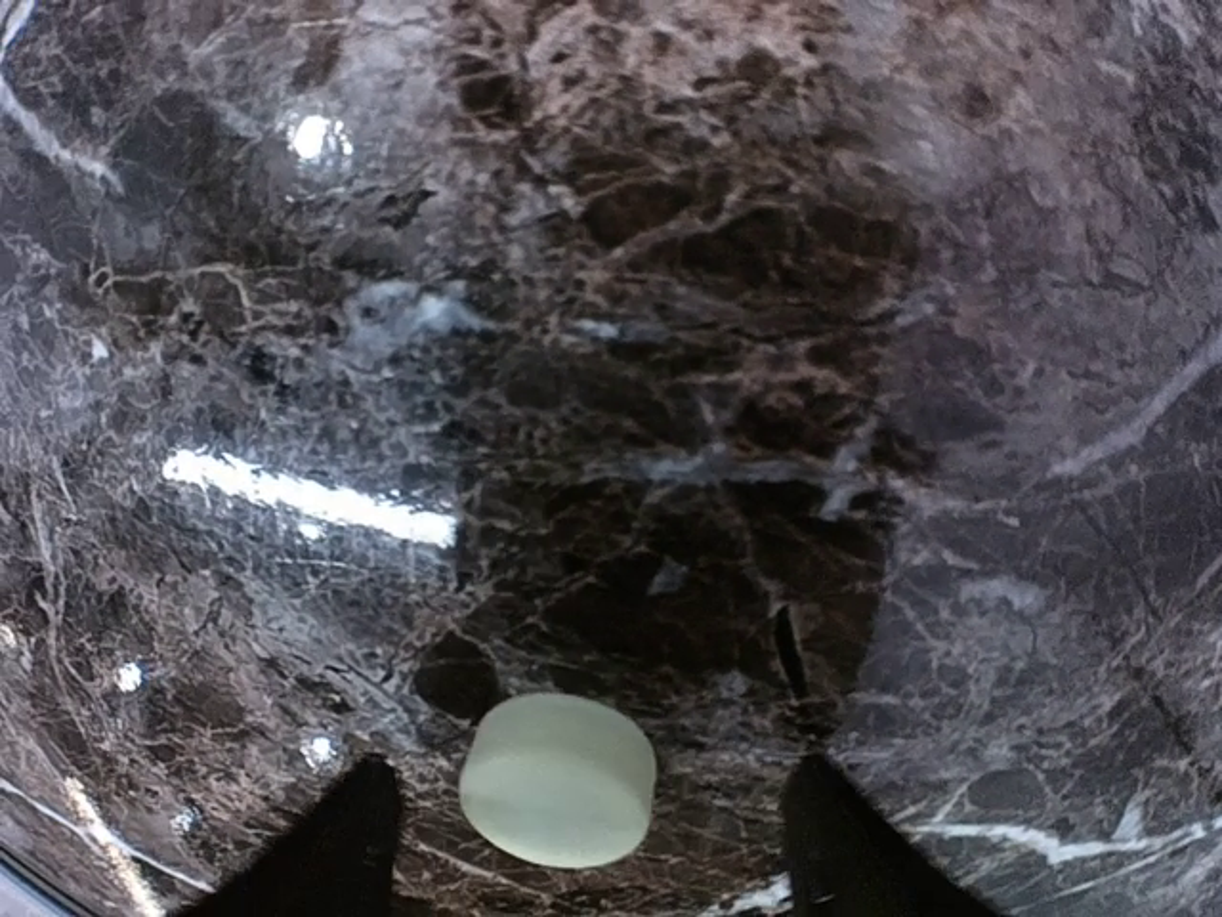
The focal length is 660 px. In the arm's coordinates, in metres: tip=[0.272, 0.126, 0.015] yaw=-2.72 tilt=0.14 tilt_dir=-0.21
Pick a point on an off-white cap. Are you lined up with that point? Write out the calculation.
Off-white cap: at (558, 778)
Spot straight below the gripper: (595, 792)
Error right in the image ≈ -0.004 m
Error up in the image ≈ 0.007 m
Image right, in the arm's axes = (cos(yaw), sin(yaw)) = (cos(-2.72), sin(-2.72)) = (-0.912, -0.409)
Image up, in the arm's axes = (-sin(yaw), cos(yaw)) = (0.409, -0.912)
Move = error right × image right + error up × image up = -0.004 × (-0.912, -0.409) + 0.007 × (0.409, -0.912) = (0.007, -0.005) m
Goal = tip + move = (0.272, 0.126) + (0.007, -0.005) = (0.279, 0.121) m
Length of the move = √(0.007² + (-0.005)²) = 0.009 m
Lined up (within 0.02 m)? 0.009 < 0.02, so yes
